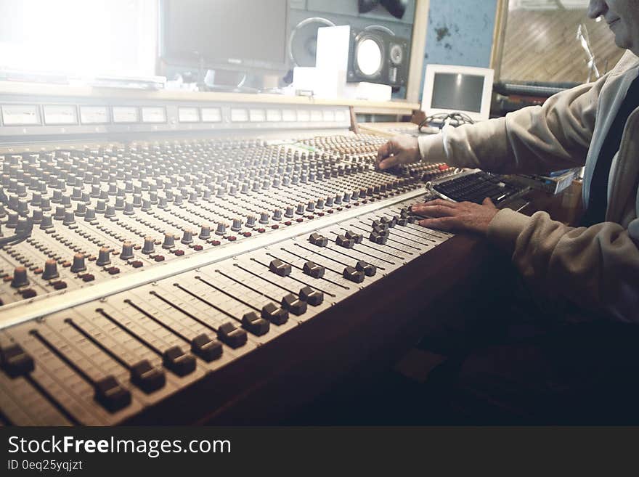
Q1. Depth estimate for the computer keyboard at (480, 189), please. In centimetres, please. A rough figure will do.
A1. 151 centimetres

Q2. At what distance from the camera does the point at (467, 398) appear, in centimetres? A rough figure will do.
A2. 128 centimetres

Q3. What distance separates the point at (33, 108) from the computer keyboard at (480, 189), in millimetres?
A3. 943 millimetres

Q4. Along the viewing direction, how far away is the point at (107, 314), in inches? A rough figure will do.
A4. 37 inches

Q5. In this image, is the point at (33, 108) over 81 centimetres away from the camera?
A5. Yep

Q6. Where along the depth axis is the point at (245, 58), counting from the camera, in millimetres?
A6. 1834 millimetres

